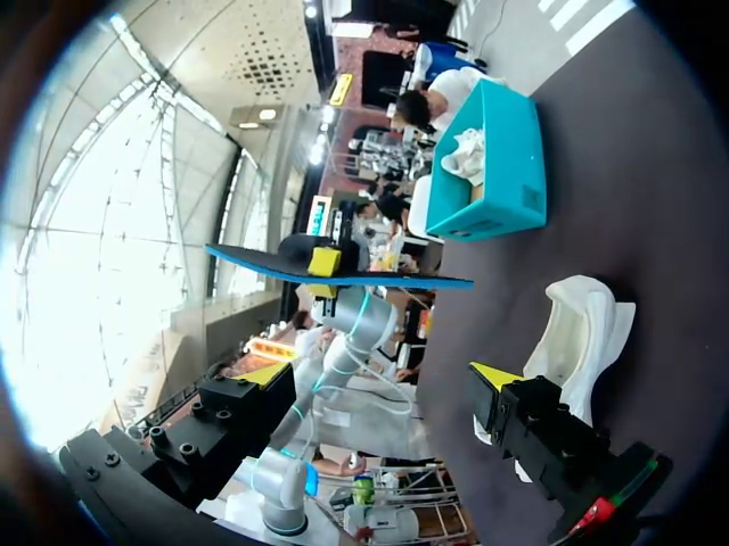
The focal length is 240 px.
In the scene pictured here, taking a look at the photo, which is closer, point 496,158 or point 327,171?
point 496,158

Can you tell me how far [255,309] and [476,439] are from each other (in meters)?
7.049

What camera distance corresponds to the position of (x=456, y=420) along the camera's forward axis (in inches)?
21.69

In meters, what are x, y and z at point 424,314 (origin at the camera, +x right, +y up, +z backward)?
(0.424, -0.337, -2.300)

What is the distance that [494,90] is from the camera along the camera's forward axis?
326 mm

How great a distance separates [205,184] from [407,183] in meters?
4.671

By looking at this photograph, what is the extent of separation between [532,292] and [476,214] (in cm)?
17.8

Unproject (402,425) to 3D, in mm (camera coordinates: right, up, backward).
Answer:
(94, -630, -895)

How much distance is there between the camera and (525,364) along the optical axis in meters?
0.354

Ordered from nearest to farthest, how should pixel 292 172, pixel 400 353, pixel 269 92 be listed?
pixel 400 353, pixel 269 92, pixel 292 172

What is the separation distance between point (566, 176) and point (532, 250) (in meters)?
0.159

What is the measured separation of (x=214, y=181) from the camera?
441.7 centimetres

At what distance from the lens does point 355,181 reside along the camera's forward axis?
20.847 ft

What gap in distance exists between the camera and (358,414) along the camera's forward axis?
0.911 meters

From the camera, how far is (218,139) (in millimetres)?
4106

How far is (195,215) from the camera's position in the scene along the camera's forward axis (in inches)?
158.20

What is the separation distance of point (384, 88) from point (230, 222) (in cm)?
522.0

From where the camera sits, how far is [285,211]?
21.217 feet

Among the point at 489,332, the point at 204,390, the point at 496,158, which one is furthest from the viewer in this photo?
the point at 489,332

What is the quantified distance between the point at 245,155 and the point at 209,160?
1.246 m

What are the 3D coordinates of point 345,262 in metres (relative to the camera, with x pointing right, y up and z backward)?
(-0.045, 0.023, -0.306)

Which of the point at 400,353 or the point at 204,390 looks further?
the point at 400,353

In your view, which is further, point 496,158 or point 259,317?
point 259,317
